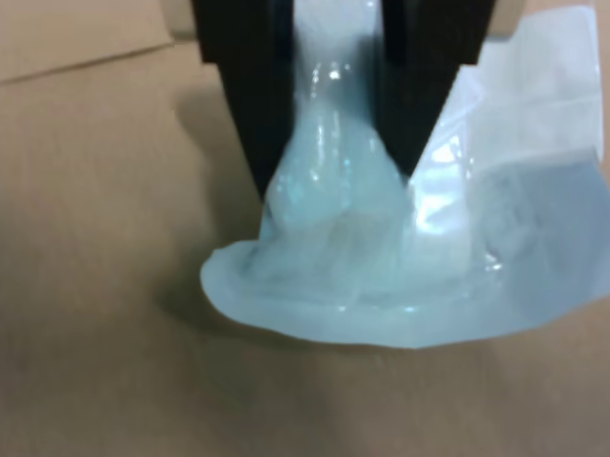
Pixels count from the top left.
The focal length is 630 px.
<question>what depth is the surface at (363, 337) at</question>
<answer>11 cm.</answer>
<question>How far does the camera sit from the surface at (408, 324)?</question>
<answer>12 cm.</answer>
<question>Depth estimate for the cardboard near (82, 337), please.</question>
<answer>12 cm.</answer>
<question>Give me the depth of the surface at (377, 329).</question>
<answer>11 cm.</answer>
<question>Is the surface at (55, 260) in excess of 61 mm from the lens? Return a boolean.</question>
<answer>True</answer>
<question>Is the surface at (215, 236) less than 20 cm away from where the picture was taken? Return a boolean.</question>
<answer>True</answer>
